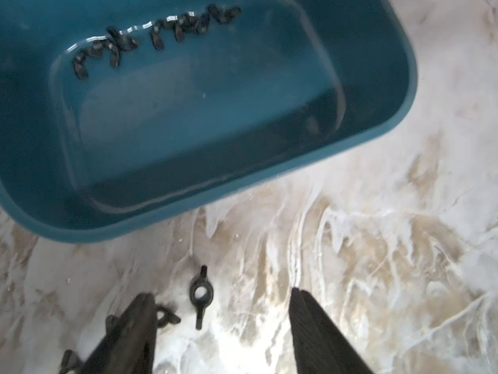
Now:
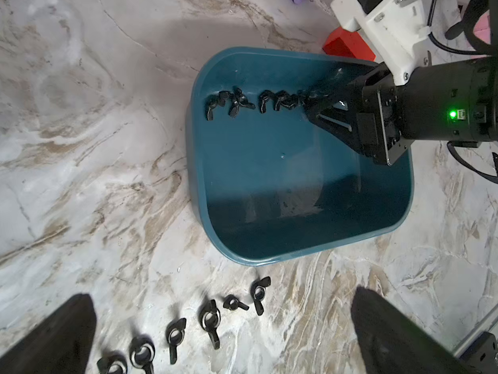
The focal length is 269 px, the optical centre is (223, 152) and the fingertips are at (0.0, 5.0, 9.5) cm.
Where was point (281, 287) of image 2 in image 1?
[243, 279]
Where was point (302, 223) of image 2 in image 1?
[246, 174]
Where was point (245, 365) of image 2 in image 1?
out of view
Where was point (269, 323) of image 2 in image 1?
[234, 341]
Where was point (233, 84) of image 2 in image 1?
[104, 25]
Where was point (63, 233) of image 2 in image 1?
out of view
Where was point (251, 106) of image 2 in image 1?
[136, 46]
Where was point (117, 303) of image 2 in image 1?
out of view
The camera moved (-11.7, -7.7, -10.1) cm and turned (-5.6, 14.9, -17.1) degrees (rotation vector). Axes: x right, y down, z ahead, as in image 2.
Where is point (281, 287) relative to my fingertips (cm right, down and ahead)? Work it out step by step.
Same point in image 1: (243, 279)
Lens distortion: small
Corrected for the turn = (243, 279) rotated by (5.6, -14.9, 17.1) degrees = (140, 242)
Disparity in x = 140 − 281 = -141 px
Pixels from centre = 140 − 223 = -83 px
Depth = (focal length × move right − pixels from centre × move ahead) / disparity = (269 × (-11.7) − (-83) × (-10.1)) / (-141) = (-3147.3 − 838.3) / (-141) = -3985.6 / (-141) = 28.3 cm
Right of the camera ≈ 6.1 cm
Down from the camera ≈ 13.2 cm
From the fingertips = (right, down, depth) − fingertips = (6.1, 13.2, 28.3) − (0.0, 5.0, 9.5) = (6.1, 8.2, 18.8) cm
Between the fingers? no
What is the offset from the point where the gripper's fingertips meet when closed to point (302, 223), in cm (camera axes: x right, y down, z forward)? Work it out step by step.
Same point in image 1: (246, 174)
Lens distortion: small
Corrected for the turn = (246, 174) rotated by (5.6, -14.9, 17.1) degrees = (173, 143)
Disparity in x = 173 − 302 = -129 px
Pixels from centre = 173 − 223 = -50 px
Depth = (focal length × move right − pixels from centre × move ahead) / disparity = (269 × (-11.7) − (-50) × (-10.1)) / (-129) = (-3147.3 − 505) / (-129) = -3652.3 / (-129) = 28.3 cm
Right of the camera ≈ 8.3 cm
Down from the camera ≈ 6.9 cm
From the fingertips = (right, down, depth) − fingertips = (8.3, 6.9, 28.3) − (0.0, 5.0, 9.5) = (8.3, 1.9, 18.8) cm
Between the fingers? no
